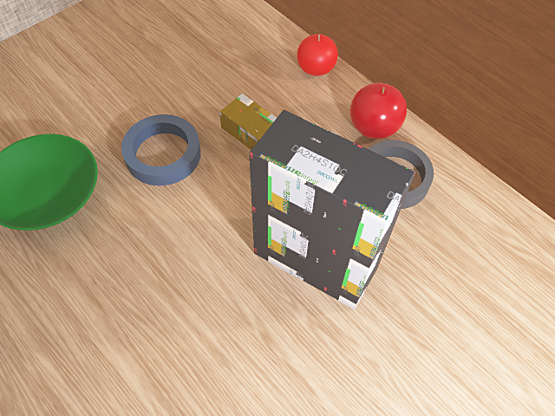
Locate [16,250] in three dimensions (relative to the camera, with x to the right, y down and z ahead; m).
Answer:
(-0.331, 0.054, 0.705)

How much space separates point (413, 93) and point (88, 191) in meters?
1.592

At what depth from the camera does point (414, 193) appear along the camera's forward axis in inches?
28.69

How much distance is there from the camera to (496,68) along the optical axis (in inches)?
84.38

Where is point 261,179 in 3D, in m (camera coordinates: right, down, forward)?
(-0.016, -0.028, 0.551)

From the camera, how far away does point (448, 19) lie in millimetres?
2286

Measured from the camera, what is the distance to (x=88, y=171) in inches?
29.40

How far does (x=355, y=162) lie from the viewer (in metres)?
0.519

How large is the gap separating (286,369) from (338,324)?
8.2 cm

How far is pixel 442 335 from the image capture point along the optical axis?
655 mm

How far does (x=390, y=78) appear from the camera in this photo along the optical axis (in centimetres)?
211.0

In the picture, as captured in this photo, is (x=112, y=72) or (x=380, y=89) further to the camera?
(x=112, y=72)

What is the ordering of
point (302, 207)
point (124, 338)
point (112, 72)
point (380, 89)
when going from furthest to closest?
point (112, 72) → point (380, 89) → point (124, 338) → point (302, 207)

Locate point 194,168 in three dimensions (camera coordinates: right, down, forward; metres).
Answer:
(-0.115, -0.055, 0.772)

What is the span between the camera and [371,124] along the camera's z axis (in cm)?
75.6

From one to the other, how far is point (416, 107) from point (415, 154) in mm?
1343

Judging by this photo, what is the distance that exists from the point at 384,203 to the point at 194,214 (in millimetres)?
315

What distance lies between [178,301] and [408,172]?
32.3 centimetres

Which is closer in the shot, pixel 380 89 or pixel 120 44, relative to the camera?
pixel 380 89

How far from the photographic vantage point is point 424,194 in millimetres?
739

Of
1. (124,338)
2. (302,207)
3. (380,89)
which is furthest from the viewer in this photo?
(380,89)

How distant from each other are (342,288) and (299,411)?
5.65 inches
